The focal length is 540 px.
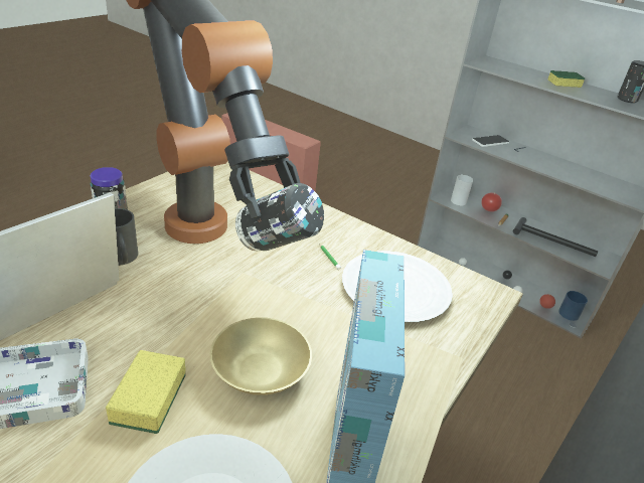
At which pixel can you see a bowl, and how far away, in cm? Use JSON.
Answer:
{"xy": [261, 355], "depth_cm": 85.8}

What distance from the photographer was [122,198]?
1.087 m

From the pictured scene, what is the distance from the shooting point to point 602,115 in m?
1.910

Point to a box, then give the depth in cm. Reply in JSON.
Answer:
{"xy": [369, 370], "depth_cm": 50.6}

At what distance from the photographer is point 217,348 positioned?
0.825 m

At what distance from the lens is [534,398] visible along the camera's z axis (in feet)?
5.946

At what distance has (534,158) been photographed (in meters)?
2.030

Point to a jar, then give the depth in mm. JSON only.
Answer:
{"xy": [281, 218], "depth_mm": 787}

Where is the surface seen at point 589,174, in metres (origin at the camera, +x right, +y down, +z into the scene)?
(0.974, -0.244, 1.960)

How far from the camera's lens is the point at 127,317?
903 mm

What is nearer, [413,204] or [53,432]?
[53,432]

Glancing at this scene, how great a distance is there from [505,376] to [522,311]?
40.0cm

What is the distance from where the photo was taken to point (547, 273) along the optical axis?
228.0 centimetres

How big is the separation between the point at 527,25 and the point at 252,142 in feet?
5.131

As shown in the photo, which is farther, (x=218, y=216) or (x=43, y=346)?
(x=218, y=216)

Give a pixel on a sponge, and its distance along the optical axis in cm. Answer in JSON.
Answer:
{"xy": [146, 391], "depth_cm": 73.9}

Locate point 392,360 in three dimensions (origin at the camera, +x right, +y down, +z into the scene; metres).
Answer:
(0.068, 0.115, 0.518)

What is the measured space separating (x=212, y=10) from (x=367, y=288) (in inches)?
21.06

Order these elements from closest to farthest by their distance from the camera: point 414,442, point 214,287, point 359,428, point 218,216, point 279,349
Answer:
point 359,428 < point 414,442 < point 279,349 < point 214,287 < point 218,216

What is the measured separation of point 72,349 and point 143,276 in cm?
20.7

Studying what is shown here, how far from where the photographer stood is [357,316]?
1.852 ft
